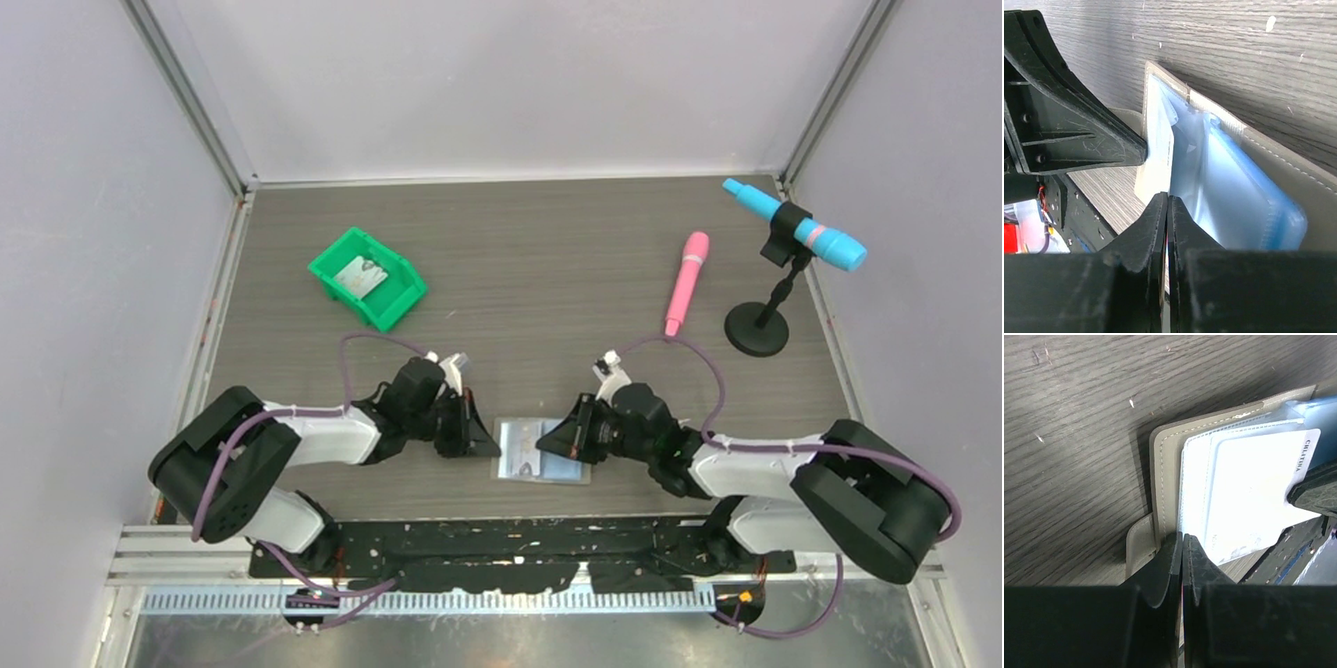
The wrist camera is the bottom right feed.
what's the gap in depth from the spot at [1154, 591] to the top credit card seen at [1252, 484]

Estimated 7.3 cm.

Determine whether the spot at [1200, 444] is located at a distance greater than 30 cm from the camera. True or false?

False.

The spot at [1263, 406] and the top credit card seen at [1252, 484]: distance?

They're about 3.8 cm apart.

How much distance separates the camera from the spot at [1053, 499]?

Approximately 10.0 cm.

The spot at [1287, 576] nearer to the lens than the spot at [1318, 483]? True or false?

False.

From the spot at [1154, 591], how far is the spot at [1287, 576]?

Somewhere around 30.2 cm.

